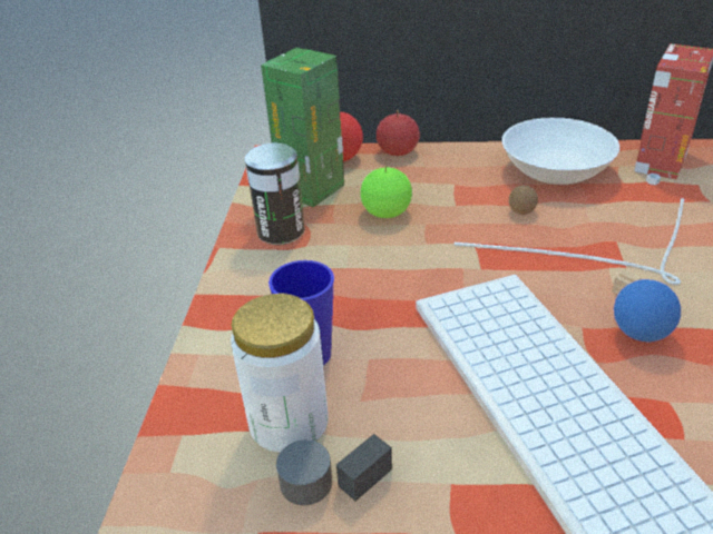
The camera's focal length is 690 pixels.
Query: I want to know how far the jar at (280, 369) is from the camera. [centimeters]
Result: 57.4 centimetres.
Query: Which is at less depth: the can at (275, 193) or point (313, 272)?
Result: Point (313, 272).
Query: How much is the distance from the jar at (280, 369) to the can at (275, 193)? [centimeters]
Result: 34.6 centimetres.
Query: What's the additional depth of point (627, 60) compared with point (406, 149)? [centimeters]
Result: 17.3 centimetres.
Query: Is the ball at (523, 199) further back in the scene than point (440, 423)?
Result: Yes.
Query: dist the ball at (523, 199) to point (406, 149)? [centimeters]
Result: 23.1 centimetres.
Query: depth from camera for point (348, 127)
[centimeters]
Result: 105.1 centimetres.
